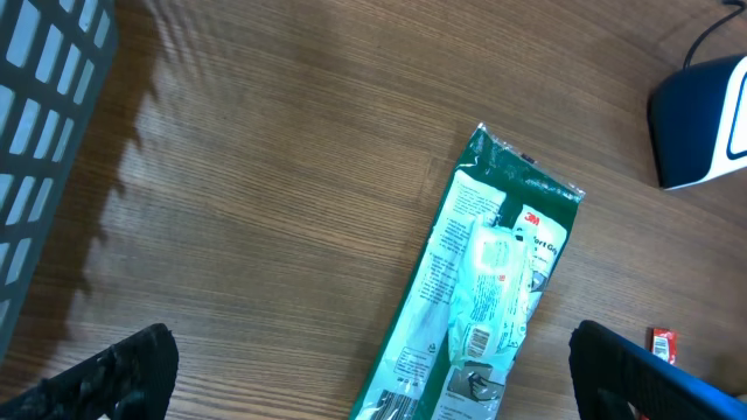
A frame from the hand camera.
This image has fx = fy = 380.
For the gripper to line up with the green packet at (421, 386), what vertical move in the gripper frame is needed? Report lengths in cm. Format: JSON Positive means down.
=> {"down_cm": 19.8}
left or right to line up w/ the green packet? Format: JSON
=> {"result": "right"}
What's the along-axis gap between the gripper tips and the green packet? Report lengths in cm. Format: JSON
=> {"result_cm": 14.7}
